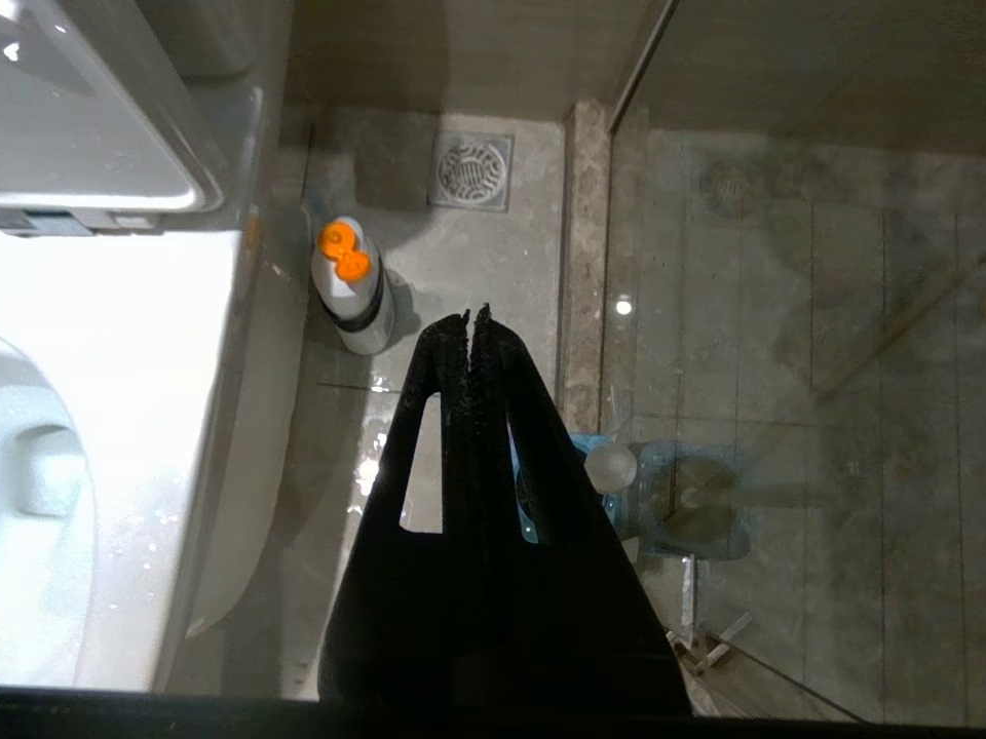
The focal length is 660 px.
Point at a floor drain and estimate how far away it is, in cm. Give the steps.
Pixel: (473, 155)
Opposite edges: (433, 167), (509, 174)
Size in pixels = sqrt((509 - 433)^2 + (174 - 167)^2) = 76 px
Real size ≈ 9.5 cm
Depth = focal length * real size / size in pixels = 660 * 9.5 / 76 = 82.5 cm
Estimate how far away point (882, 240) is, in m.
0.760
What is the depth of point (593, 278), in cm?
74.0
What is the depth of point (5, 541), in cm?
55.1
